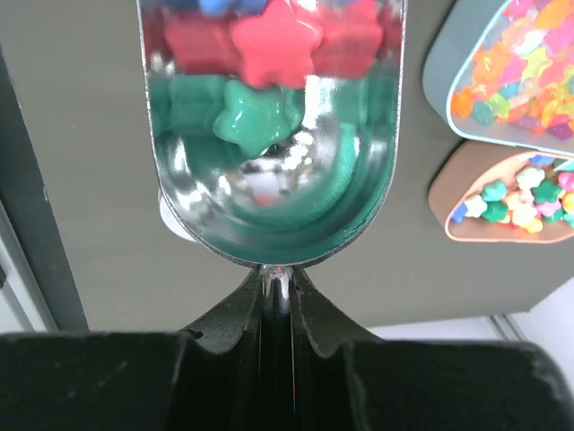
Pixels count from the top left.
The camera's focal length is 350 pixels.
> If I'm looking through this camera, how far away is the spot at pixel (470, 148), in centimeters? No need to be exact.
28 centimeters
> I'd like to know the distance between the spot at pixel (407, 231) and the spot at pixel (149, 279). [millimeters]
270 millimeters
